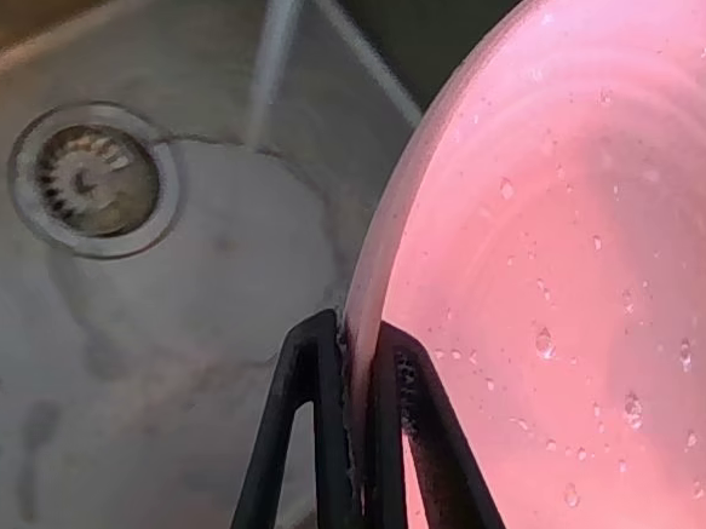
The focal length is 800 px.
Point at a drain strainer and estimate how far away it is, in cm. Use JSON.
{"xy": [96, 170], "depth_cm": 55.1}
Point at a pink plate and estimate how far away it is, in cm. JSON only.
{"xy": [633, 260], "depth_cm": 19.2}
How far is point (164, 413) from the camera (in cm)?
52.0
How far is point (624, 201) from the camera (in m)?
0.187
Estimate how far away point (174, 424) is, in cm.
52.0
